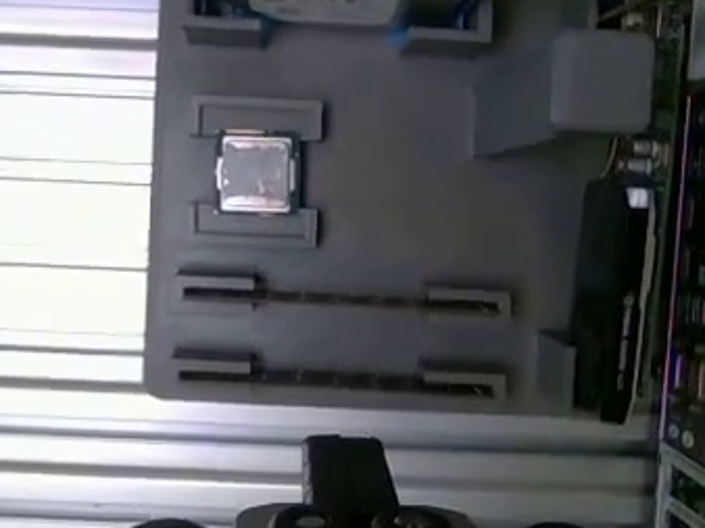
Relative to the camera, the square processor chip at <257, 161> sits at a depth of 35.5 cm.
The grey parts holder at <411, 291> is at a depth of 36.8 cm.
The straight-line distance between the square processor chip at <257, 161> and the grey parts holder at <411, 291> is 9.0 cm.
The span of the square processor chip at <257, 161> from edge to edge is 3.5 cm.
